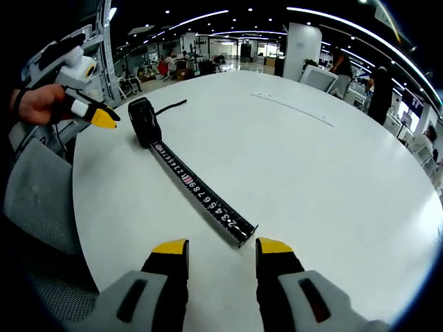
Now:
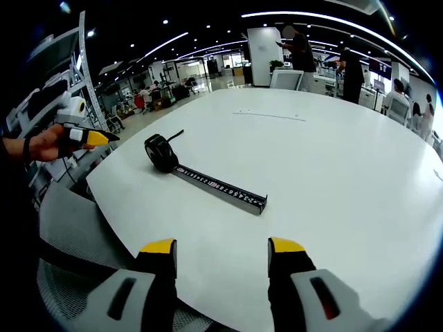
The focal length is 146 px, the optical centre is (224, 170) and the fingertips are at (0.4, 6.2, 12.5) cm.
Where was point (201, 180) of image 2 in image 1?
[174, 169]
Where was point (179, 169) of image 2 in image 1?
[158, 146]
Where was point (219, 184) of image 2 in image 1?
[195, 182]
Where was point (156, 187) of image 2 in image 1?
[127, 163]
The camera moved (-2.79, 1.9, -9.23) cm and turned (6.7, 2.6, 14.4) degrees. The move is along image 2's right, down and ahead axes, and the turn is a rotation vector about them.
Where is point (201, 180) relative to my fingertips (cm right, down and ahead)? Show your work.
Same point in image 1: (174, 169)
Lens distortion: small
Corrected for the turn = (174, 169) rotated by (-6.7, -2.6, -14.4) degrees = (169, 200)
Shift in x = 169 - 201 = -32 px
Pixels from centre = 169 - 224 = -55 px
Depth = (focal length * move right - pixels from centre * move ahead) / shift = (146 * (-2.79) - (-55) * (-9.23)) / (-32) = (-407.34 - 507.65) / (-32) = -914.99 / (-32) = 28.6 cm
Right of the camera = (x - centre x) * depth / focal length = (201 - 224) * 28.6 / 146 = -4.5 cm
Down from the camera = (y - centre y) * depth / focal length = (180 - 170) * 28.6 / 146 = 2.0 cm
Offset = (right, down, depth) - fingertips = (-4.5, 2.0, 28.6) - (0.4, 6.2, 12.5) = (-4.9, -4.2, 16.1) cm
Between the fingers? no
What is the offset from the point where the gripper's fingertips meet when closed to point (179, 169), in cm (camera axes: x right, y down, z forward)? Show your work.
Same point in image 1: (158, 146)
Lens distortion: too large to triangulate
Depth by eye: about 32.6 cm
Right of the camera: about -10.2 cm
Down from the camera: about -0.4 cm
Offset = (right, down, depth) - fingertips = (-10.2, -0.4, 32.6) - (0.4, 6.2, 12.5) = (-10.6, -6.6, 20.1) cm
Between the fingers? no
